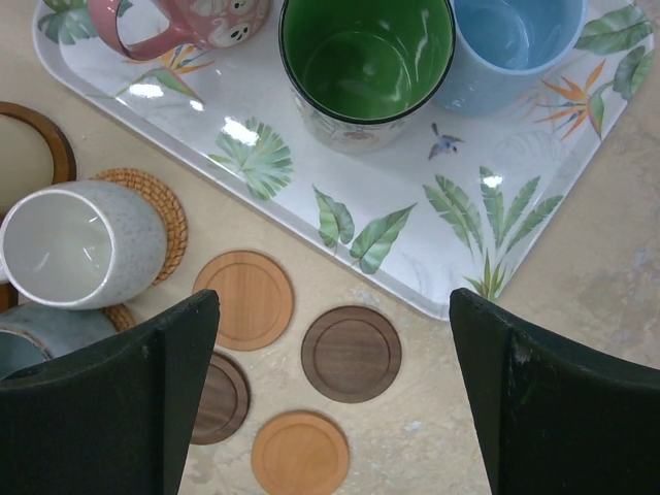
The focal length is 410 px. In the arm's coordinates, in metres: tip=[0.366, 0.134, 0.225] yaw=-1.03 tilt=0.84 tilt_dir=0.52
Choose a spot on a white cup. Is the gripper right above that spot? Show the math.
White cup: pixel (84, 242)
Where the gripper would land: (332, 258)
Error right in the image ~ -0.209 m
Error up in the image ~ 0.016 m
Image right, in the arm's axes = (cos(yaw), sin(yaw)) = (cos(-1.03), sin(-1.03)) = (0.515, -0.857)
Image up, in the arm's axes = (-sin(yaw), cos(yaw)) = (0.857, 0.515)
Move = error right * image right + error up * image up = -0.209 * (0.515, -0.857) + 0.016 * (0.857, 0.515) = (-0.094, 0.187) m
Target = tip + move = (0.366, 0.134) + (-0.094, 0.187) = (0.272, 0.321) m
Distance to move = sqrt((-0.094)**2 + 0.187**2) = 0.209 m
Lined up (within 0.02 m)? 0.209 >= 0.02, so no
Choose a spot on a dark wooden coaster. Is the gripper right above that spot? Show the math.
Dark wooden coaster: pixel (352, 345)
Where the gripper would land: (332, 258)
Error right in the image ~ 0.017 m
Error up in the image ~ -0.079 m
Image right, in the arm's axes = (cos(yaw), sin(yaw)) = (cos(-1.03), sin(-1.03)) = (0.515, -0.857)
Image up, in the arm's axes = (-sin(yaw), cos(yaw)) = (0.857, 0.515)
Move = error right * image right + error up * image up = 0.017 * (0.515, -0.857) + (-0.079) * (0.857, 0.515) = (-0.059, -0.055) m
Target = tip + move = (0.366, 0.134) + (-0.059, -0.055) = (0.307, 0.079) m
Distance to move = sqrt((-0.059)**2 + (-0.055)**2) = 0.081 m
Lined up (within 0.02 m)? 0.081 >= 0.02, so no
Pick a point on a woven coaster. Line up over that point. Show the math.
Woven coaster: pixel (145, 185)
Where the gripper would land: (332, 258)
Error right in the image ~ -0.161 m
Error up in the image ~ 0.064 m
Image right, in the arm's axes = (cos(yaw), sin(yaw)) = (cos(-1.03), sin(-1.03)) = (0.515, -0.857)
Image up, in the arm's axes = (-sin(yaw), cos(yaw)) = (0.857, 0.515)
Move = error right * image right + error up * image up = -0.161 * (0.515, -0.857) + 0.064 * (0.857, 0.515) = (-0.028, 0.171) m
Target = tip + move = (0.366, 0.134) + (-0.028, 0.171) = (0.338, 0.305) m
Distance to move = sqrt((-0.028)**2 + 0.171**2) = 0.173 m
Lined up before moving (within 0.02 m)? 0.173 >= 0.02, so no
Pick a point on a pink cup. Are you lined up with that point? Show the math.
Pink cup: pixel (202, 23)
Where the gripper would land: (332, 258)
Error right in the image ~ -0.091 m
Error up in the image ~ 0.171 m
Image right, in the arm's axes = (cos(yaw), sin(yaw)) = (cos(-1.03), sin(-1.03)) = (0.515, -0.857)
Image up, in the arm's axes = (-sin(yaw), cos(yaw)) = (0.857, 0.515)
Move = error right * image right + error up * image up = -0.091 * (0.515, -0.857) + 0.171 * (0.857, 0.515) = (0.100, 0.166) m
Target = tip + move = (0.366, 0.134) + (0.100, 0.166) = (0.466, 0.300) m
Distance to move = sqrt(0.100**2 + 0.166**2) = 0.194 m
Lined up (within 0.02 m)? 0.194 >= 0.02, so no
